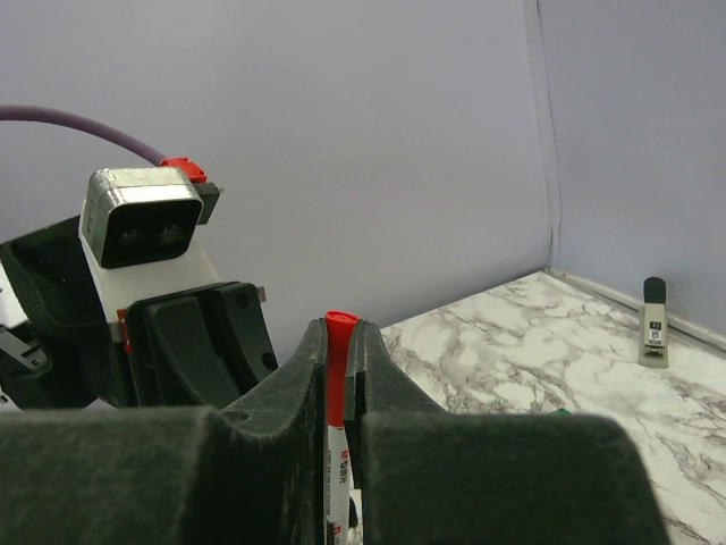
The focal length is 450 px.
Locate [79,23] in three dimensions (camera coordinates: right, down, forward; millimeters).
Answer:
(-347, -306, 537)

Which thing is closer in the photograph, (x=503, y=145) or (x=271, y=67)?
(x=271, y=67)

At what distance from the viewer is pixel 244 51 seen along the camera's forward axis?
1.989ft

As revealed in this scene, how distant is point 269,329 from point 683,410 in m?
0.59

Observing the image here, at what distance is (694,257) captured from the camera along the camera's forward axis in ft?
1.97

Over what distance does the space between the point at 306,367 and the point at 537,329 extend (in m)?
0.67

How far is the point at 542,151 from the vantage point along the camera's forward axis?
812mm

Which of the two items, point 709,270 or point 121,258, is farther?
point 709,270

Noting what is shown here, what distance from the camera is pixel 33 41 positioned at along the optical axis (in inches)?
20.81

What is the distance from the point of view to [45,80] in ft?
1.78

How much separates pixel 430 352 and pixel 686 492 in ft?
1.18

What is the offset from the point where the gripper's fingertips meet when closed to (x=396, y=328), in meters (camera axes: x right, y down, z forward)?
(0.062, 0.076, 0.636)

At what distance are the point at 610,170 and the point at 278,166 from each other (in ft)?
1.69

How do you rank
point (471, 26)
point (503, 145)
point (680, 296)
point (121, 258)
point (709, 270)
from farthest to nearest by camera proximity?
point (503, 145) → point (471, 26) → point (680, 296) → point (709, 270) → point (121, 258)

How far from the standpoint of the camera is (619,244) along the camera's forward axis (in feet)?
2.37

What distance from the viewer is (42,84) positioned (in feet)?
1.79

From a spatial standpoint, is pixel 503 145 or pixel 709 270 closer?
pixel 709 270

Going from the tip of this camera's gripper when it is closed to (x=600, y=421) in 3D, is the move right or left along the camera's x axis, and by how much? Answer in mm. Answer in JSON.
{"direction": "right", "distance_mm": 25}

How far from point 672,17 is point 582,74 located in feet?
0.51

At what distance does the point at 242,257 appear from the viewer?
2.309 feet

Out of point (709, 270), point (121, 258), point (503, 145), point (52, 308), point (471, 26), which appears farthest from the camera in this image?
point (503, 145)

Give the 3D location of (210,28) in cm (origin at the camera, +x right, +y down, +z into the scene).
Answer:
(-20.4, -32.4, 58.4)

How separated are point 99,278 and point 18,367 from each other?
0.15m

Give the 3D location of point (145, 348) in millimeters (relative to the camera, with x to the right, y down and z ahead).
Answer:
(-96, 32, 195)

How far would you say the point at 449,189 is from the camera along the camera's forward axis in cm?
78.1

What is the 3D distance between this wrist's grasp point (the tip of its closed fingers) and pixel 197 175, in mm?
127

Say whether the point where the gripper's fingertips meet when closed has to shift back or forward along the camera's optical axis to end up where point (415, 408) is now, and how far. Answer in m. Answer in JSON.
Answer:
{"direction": "back", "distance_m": 0.071}
